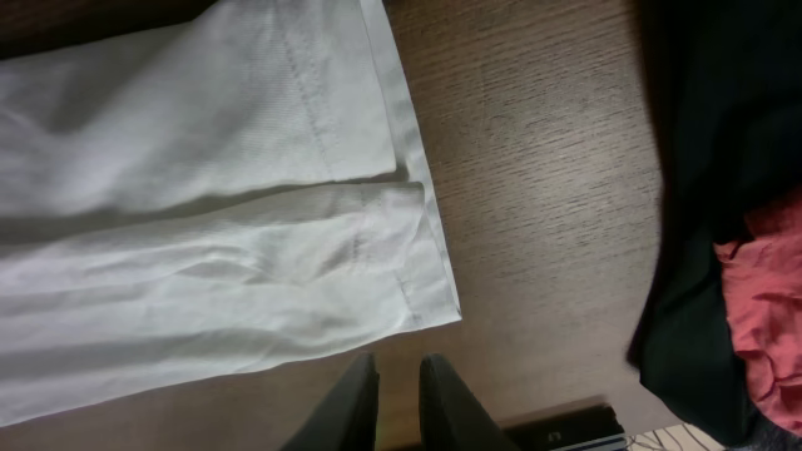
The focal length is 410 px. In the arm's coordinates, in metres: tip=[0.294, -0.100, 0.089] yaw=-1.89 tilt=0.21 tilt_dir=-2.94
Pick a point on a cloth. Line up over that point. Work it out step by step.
Cloth: at (223, 243)
Going straight down, the gripper lands at: (374, 174)
Gap right in the image: about -0.071 m
Gap up in the image: about -0.033 m
Image right, in the arm's axes = (cos(yaw), sin(yaw)) = (cos(-1.89), sin(-1.89)) = (-0.314, -0.949)
Image up, in the arm's axes = (-sin(yaw), cos(yaw)) = (0.949, -0.314)
Move = gap right * image right + gap up * image up = -0.071 * (-0.314, -0.949) + (-0.033) * (0.949, -0.314) = (-0.009, 0.078) m
Target = tip + move = (0.294, -0.100) + (-0.009, 0.078) = (0.285, -0.022) m
Distance to move = sqrt((-0.009)^2 + 0.078^2) = 0.079 m
Lined up before the move (within 0.02 m)? 0.079 >= 0.02, so no
